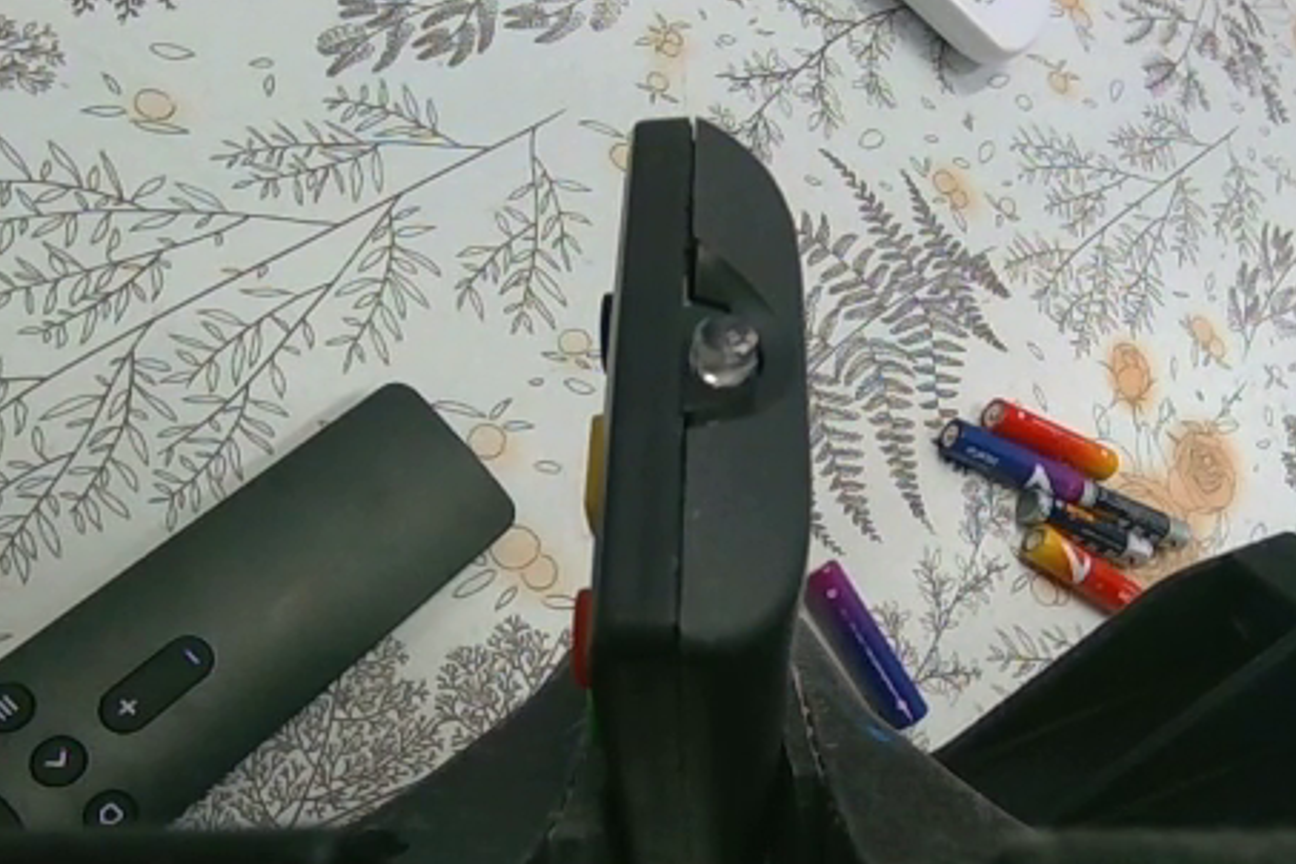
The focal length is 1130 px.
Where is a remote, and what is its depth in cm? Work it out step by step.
Position in the image: (699, 562)
Opposite edges: (594, 592), (796, 603)
Apparent span = sqrt((796 - 594)^2 + (603 - 592)^2) = 202 px
Physical span ≈ 1.2 cm
Distance from the camera = focal length * physical span / apparent span = 1130 * 1.2 / 202 = 6.7 cm
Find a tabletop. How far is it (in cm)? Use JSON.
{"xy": [170, 175], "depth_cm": 22.6}
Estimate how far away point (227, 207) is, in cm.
23.0
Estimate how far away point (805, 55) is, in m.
0.323
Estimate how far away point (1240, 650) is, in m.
0.162
